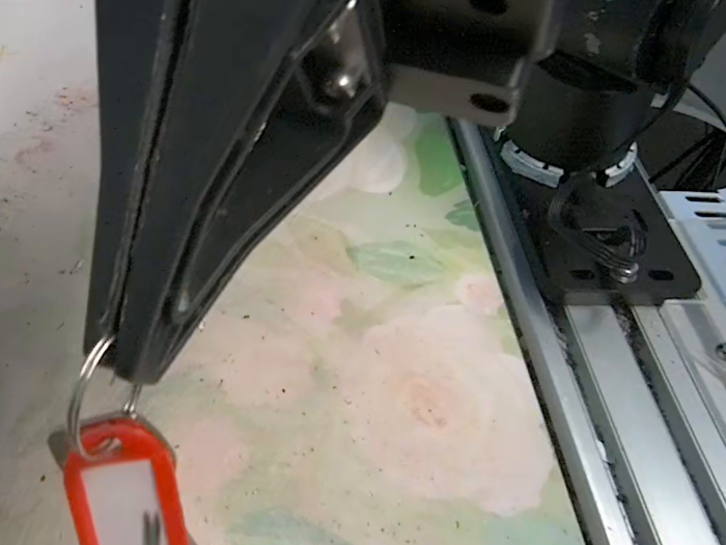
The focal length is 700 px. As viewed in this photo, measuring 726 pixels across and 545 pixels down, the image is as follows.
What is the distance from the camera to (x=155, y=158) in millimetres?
111

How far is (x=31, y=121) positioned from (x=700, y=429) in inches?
14.94

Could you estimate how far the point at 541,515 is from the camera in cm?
31.7

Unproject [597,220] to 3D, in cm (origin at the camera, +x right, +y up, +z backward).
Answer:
(10.8, 2.6, -39.9)

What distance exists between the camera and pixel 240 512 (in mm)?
290

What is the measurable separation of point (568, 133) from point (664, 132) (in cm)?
11.6

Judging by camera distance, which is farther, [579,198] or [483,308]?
[579,198]

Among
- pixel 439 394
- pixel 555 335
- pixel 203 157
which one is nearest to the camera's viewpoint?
pixel 203 157

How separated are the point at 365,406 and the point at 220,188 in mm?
229

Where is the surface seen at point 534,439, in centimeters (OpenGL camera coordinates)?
(6.5, -6.4, -33.8)

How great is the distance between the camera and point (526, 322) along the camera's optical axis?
37.7 centimetres

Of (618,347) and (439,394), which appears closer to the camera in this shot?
(439,394)

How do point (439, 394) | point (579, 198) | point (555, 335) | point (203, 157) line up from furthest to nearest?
point (579, 198)
point (555, 335)
point (439, 394)
point (203, 157)

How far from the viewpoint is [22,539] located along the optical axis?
26.5cm

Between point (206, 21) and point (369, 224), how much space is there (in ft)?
0.978

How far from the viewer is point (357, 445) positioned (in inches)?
12.58

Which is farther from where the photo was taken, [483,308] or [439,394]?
[483,308]

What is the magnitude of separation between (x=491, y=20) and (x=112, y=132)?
0.067 m

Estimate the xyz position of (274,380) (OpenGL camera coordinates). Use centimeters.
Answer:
(-4.3, -4.7, -33.1)

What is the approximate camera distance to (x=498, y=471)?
1.066 feet

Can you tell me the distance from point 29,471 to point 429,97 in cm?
23.4

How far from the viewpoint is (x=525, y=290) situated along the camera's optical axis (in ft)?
1.272

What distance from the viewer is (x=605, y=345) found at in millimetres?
374
